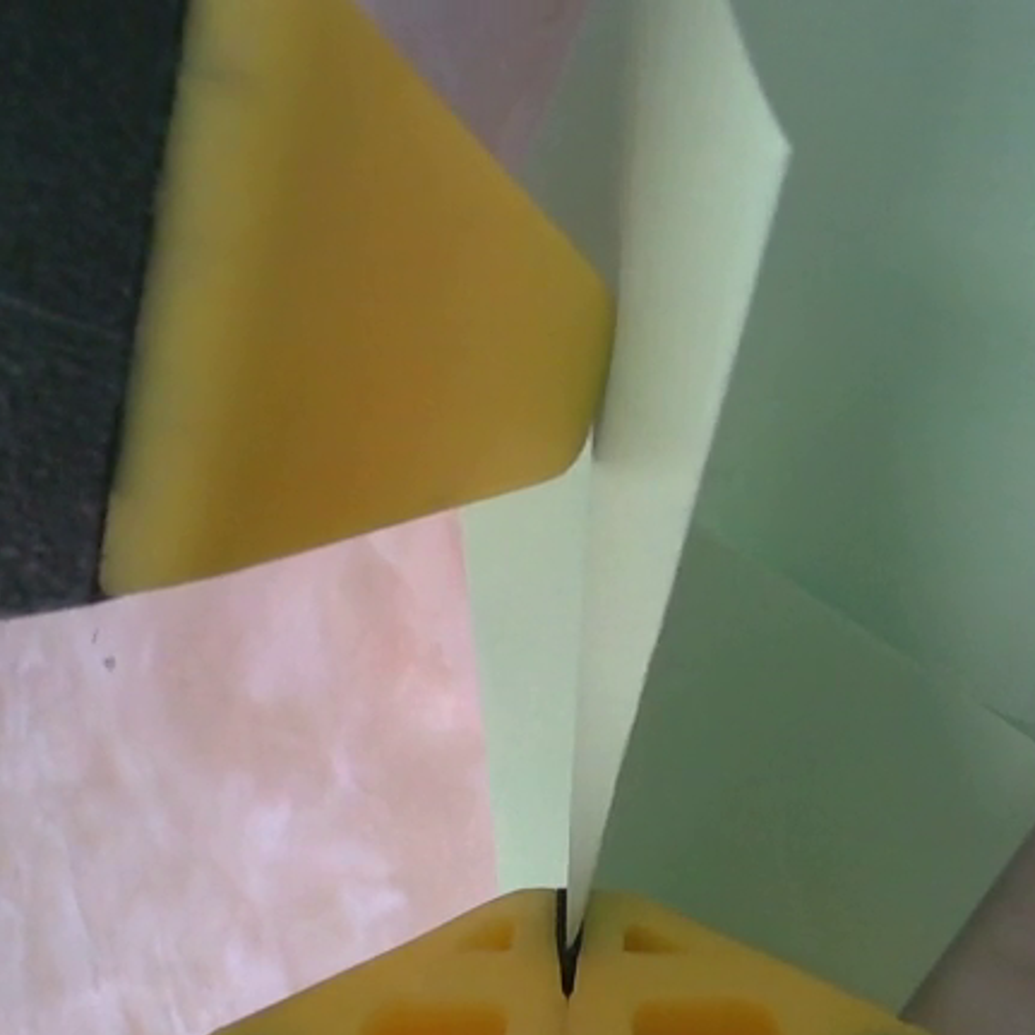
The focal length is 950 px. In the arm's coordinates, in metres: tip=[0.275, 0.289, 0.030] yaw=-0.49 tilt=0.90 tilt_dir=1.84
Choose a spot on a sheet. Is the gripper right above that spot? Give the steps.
Sheet: pixel (1000, 313)
Going straight down, the gripper lands at: (684, 914)
Error right in the image ≈ 0.039 m
Error up in the image ≈ 0.061 m
Image right, in the arm's axes = (cos(yaw), sin(yaw)) = (cos(-0.49), sin(-0.49)) = (0.882, -0.471)
Image up, in the arm's axes = (-sin(yaw), cos(yaw)) = (0.471, 0.882)
Move = error right × image right + error up × image up = 0.039 × (0.882, -0.471) + 0.061 × (0.471, 0.882) = (0.063, 0.035) m
Goal = tip + move = (0.275, 0.289) + (0.063, 0.035) = (0.338, 0.324) m
Distance to move = √(0.063² + 0.035²) = 0.072 m
Lined up (within 0.02 m)? 0.072 ≥ 0.02, so no
